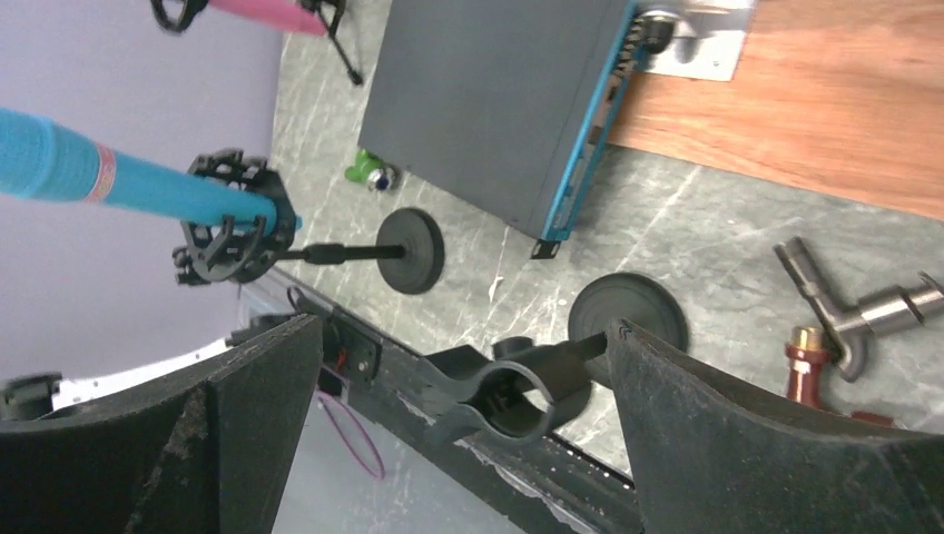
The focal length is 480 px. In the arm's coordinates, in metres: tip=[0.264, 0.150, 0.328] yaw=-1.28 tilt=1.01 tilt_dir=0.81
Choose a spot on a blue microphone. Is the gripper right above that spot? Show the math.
Blue microphone: at (134, 184)
Going straight down, the gripper lands at: (718, 273)
Error right in the image ≈ -0.252 m
Error up in the image ≈ 0.062 m
Image right, in the arm's axes = (cos(yaw), sin(yaw)) = (cos(-1.28), sin(-1.28)) = (0.287, -0.958)
Image up, in the arm's axes = (-sin(yaw), cos(yaw)) = (0.958, 0.287)
Move = error right × image right + error up × image up = -0.252 × (0.287, -0.958) + 0.062 × (0.958, 0.287) = (-0.013, 0.259) m
Goal = tip + move = (0.264, 0.150) + (-0.013, 0.259) = (0.251, 0.409) m
Distance to move = √((-0.013)² + 0.259²) = 0.259 m
Lined up (within 0.02 m)? 0.259 ≥ 0.02, so no
